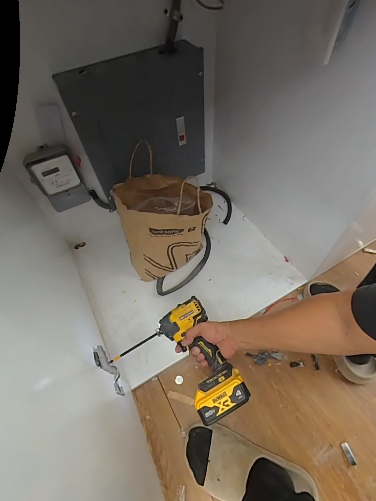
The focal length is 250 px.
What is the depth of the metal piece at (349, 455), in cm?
58.9
